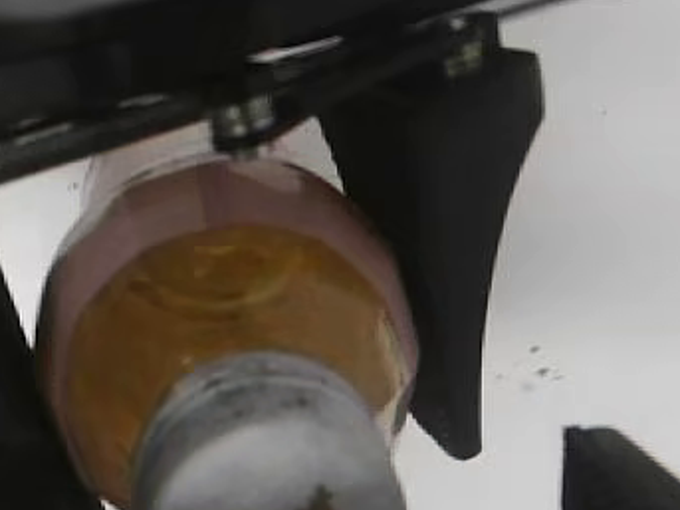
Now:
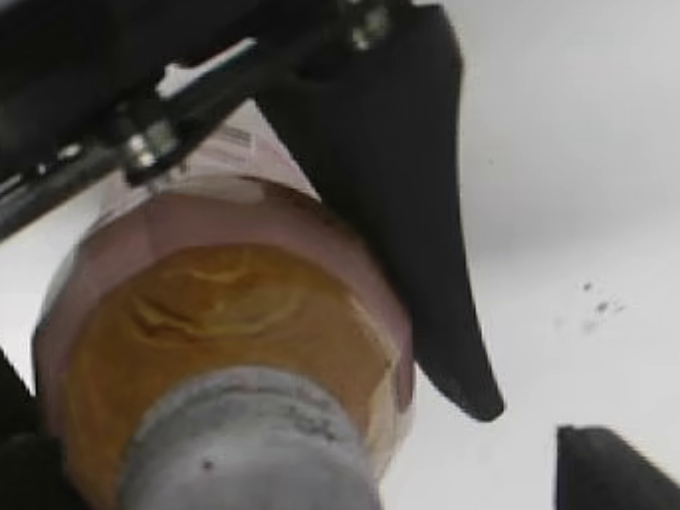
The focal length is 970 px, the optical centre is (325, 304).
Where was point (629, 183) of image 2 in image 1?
[596, 256]
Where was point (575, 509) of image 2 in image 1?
on the gripper
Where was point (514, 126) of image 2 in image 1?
hidden
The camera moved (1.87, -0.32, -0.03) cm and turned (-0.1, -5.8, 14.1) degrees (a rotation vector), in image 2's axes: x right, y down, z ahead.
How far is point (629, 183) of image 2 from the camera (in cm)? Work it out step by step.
Match in image 1: (596, 256)
Lens distortion: small
Corrected for the turn = (596, 256) rotated by (0.1, 5.8, -14.1) degrees = (683, 174)
Shift in x = 683 - 629 = 54 px
Pixels from centre = 683 - 325 = 358 px
Depth = (focal length * move right - pixels from centre * move ahead) / shift = (970 * 1.87 - 358 * (-0.03)) / 54 = (1813.9 - (-10.74)) / 54 = 1824.64 / 54 = 33.8 cm
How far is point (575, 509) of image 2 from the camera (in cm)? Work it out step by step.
Match in image 1: it moves with the camera, so can't triangulate
Estimated depth: about 11.1 cm
